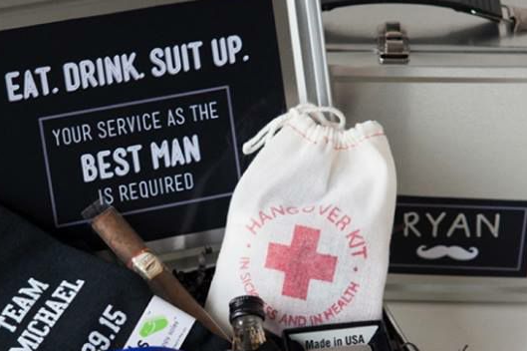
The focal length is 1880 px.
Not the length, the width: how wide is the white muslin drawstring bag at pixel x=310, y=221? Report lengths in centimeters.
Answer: 8.7
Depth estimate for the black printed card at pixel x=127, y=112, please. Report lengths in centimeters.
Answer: 105.7
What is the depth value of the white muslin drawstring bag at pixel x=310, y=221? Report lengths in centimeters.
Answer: 101.5
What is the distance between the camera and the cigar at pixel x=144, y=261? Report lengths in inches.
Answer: 39.8
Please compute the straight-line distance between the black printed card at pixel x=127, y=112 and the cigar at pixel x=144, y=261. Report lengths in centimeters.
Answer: 9.6
